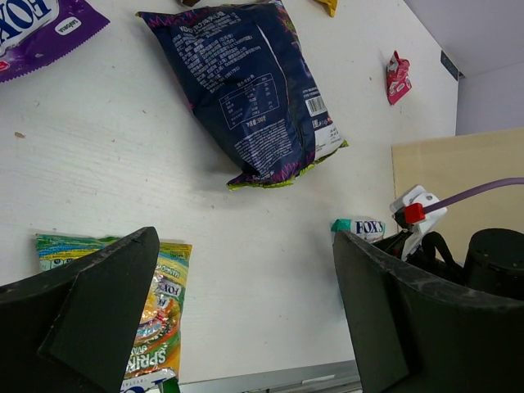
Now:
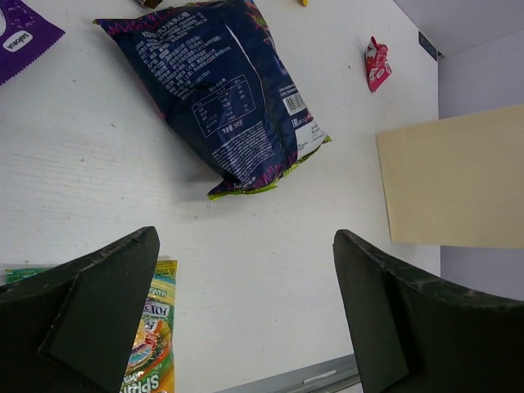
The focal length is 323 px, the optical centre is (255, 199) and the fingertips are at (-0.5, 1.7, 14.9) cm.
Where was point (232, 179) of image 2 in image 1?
[252, 171]
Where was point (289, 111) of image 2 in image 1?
[310, 112]
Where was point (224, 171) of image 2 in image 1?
[245, 163]
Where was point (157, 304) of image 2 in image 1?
[170, 284]
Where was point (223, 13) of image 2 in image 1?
[255, 15]
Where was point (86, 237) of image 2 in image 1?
[110, 213]
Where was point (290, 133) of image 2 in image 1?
[309, 133]
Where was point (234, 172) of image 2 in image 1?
[254, 164]
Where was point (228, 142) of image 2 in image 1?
[251, 135]
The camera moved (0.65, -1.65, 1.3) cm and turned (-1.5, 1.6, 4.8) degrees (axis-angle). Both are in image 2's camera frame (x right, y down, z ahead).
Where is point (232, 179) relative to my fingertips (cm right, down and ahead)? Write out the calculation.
Match in image 1: (252, 171)
Lens distortion: small
Without the rotation = (252, 171) rotated by (1.5, -1.6, -4.8) degrees = (240, 163)
Shift in y = 163 - 179 = -16 px
Pixels from centre = 163 - 199 = -36 px
Depth = (focal length · move down - pixels from centre · move ahead) / shift = (323 · (-1.65) - (-36) · 1.3) / (-16) = (-532.95 - (-46.8)) / (-16) = -486.15 / (-16) = 30.4 cm
Right of the camera = (x - centre x) · depth / focal length = (232 - 255) · 30.4 / 323 = -2.2 cm
Down from the camera = (y - centre y) · depth / focal length = (179 - 199) · 30.4 / 323 = -1.9 cm
Offset = (right, down, depth) - fingertips = (-2.2, -1.9, 30.4) - (-0.5, 1.7, 14.9) = (-1.7, -3.6, 15.5) cm
Would closing now pinch that exact spot? no
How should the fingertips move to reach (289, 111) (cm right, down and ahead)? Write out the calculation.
Match in image 1: (310, 112)
Lens distortion: small
Without the rotation = (310, 112) rotated by (1.5, -1.6, -4.8) degrees = (293, 99)
Shift in y = 99 - 111 = -12 px
Pixels from centre = 99 - 199 = -100 px
Depth = (focal length · move down - pixels from centre · move ahead) / shift = (323 · (-1.65) - (-100) · 1.3) / (-12) = (-532.95 - (-130)) / (-12) = -402.95 / (-12) = 33.6 cm
Right of the camera = (x - centre x) · depth / focal length = (289 - 255) · 33.6 / 323 = 3.5 cm
Down from the camera = (y - centre y) · depth / focal length = (111 - 199) · 33.6 / 323 = -9.2 cm
Offset = (right, down, depth) - fingertips = (3.5, -9.2, 33.6) - (-0.5, 1.7, 14.9) = (4.0, -10.9, 18.7) cm
Would closing now pinch that exact spot? no
